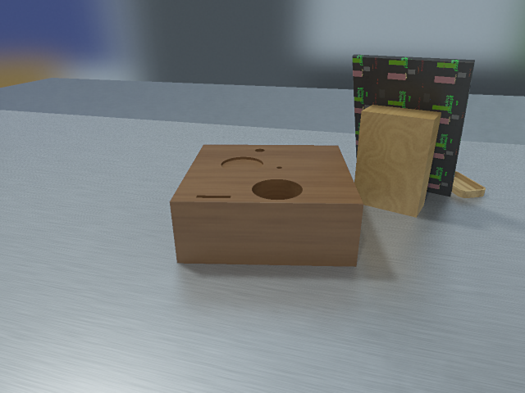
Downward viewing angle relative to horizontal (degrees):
25
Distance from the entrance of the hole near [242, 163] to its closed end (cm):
0.3
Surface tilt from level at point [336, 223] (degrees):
90
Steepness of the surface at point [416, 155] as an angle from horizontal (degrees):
90
